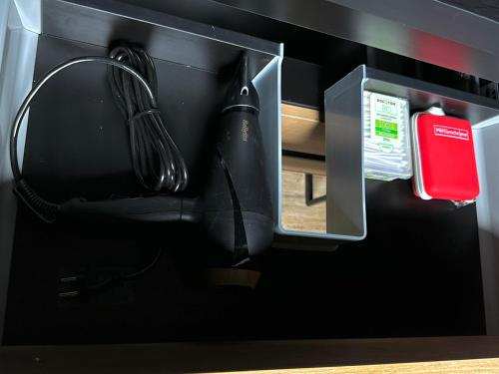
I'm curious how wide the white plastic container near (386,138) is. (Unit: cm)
5cm

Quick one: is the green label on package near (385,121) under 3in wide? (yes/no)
Yes

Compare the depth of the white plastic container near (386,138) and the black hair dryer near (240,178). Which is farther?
The white plastic container

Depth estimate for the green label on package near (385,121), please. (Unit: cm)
81cm

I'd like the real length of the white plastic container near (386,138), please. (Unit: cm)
10cm

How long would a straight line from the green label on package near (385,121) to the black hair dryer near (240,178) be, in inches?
9in

